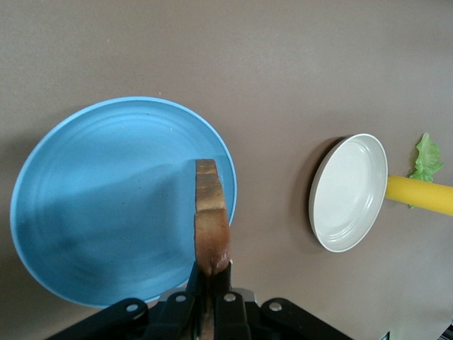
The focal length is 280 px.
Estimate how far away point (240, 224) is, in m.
0.355
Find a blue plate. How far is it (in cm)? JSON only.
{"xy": [102, 203], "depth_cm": 24.8}
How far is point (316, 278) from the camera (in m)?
0.479
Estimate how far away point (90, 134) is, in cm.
22.9
